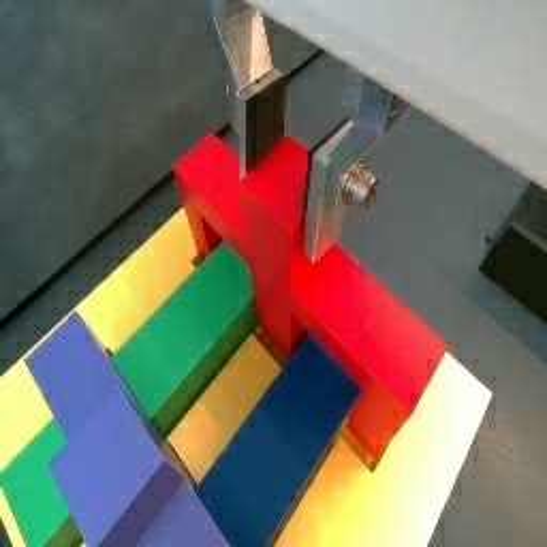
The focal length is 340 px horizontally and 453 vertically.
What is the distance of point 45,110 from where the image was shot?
0.28 meters

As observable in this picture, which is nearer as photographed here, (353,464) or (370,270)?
(353,464)

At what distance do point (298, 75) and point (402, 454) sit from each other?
1.201ft

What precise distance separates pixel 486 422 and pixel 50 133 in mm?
395

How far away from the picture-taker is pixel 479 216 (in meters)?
0.33

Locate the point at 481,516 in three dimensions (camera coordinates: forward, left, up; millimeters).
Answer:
(223, -145, -121)

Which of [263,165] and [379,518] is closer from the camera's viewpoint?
[263,165]

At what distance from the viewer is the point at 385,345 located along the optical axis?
5.86 inches

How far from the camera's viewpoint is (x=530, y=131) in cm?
5.6

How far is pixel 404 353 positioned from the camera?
0.481 ft

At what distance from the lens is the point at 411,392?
139 millimetres

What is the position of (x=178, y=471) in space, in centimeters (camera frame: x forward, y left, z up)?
(14.0, 3.7, -6.2)

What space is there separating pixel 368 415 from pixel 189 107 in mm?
294

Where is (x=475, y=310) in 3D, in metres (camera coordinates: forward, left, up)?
(0.289, -0.181, -0.023)

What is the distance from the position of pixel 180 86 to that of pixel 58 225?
0.515 feet

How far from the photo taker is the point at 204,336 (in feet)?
0.62

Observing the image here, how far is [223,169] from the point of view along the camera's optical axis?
0.650ft

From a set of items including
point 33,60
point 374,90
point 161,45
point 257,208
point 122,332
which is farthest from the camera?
point 161,45

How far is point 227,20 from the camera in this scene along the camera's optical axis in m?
0.11

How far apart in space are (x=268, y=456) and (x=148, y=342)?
8.1cm

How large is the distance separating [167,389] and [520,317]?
29.3cm

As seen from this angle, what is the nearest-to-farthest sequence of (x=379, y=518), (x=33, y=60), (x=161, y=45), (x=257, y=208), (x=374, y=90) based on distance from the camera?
(x=374, y=90)
(x=257, y=208)
(x=379, y=518)
(x=33, y=60)
(x=161, y=45)

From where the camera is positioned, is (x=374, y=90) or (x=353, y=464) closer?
(x=374, y=90)
